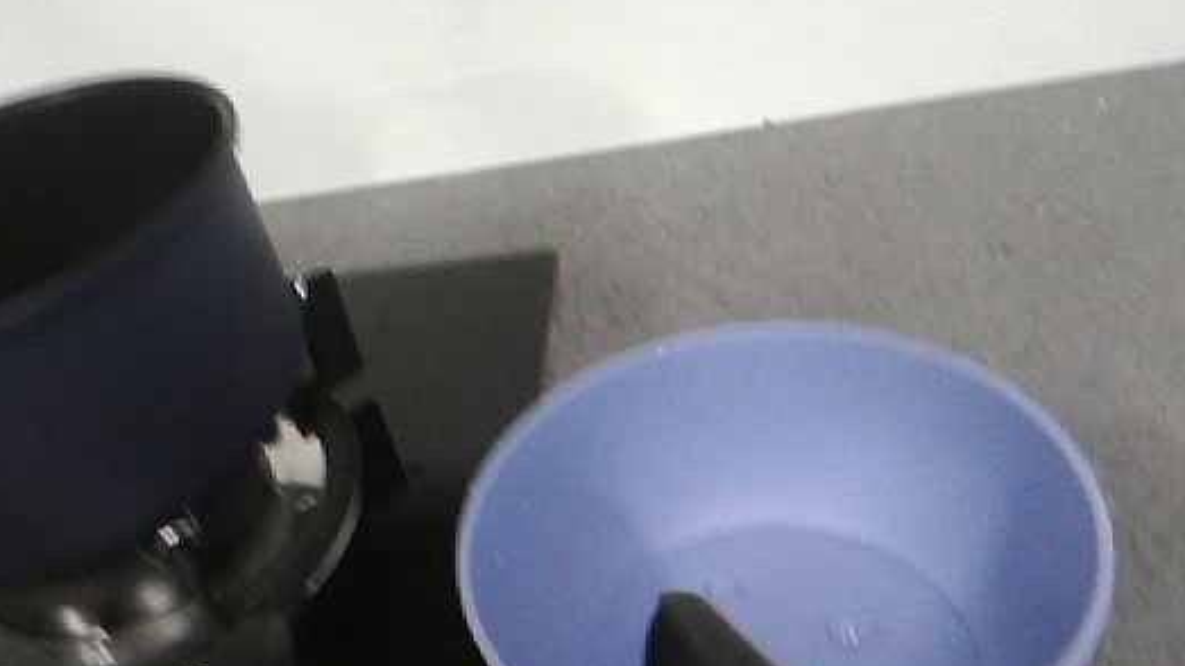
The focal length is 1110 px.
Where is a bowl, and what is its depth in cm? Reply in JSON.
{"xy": [791, 544], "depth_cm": 33.7}
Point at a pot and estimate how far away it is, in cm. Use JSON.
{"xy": [57, 363], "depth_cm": 28.4}
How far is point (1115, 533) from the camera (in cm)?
32.8
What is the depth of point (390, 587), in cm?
37.3
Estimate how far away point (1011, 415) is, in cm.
27.6
